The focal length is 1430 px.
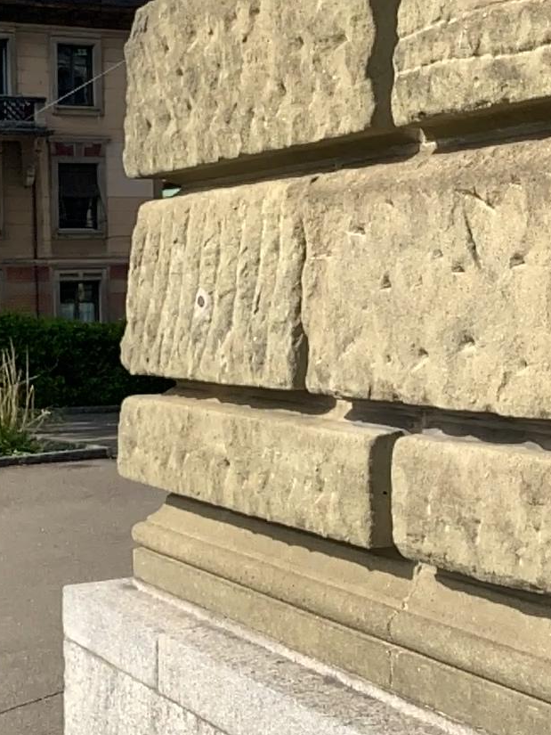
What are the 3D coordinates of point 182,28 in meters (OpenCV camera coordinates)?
(-0.22, -0.80, 3.33)

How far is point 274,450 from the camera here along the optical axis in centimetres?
302

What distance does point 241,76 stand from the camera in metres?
3.09

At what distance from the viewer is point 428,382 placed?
2.50 metres

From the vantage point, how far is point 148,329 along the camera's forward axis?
3.49m

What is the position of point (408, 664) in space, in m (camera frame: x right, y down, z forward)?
(0.24, 0.53, 2.64)

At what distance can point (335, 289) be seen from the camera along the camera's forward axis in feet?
9.06

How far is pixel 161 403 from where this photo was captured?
3.48 metres

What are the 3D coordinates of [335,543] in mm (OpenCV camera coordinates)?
(116, 345, 2872)

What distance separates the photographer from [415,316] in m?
2.54

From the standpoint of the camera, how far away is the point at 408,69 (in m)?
2.56

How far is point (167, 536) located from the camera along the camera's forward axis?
349cm
